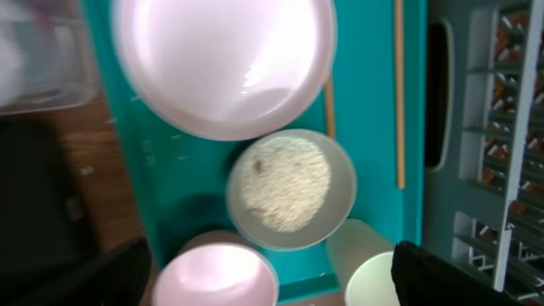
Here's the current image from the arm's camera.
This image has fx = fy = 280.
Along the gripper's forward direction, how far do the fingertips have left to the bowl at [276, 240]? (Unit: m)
0.145
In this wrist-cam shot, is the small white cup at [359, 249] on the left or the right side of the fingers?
right
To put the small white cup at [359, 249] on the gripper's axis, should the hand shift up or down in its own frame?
down
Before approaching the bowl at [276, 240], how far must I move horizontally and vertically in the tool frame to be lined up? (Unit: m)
0.004 right; 0.134 down
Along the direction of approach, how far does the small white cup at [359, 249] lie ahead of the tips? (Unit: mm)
125
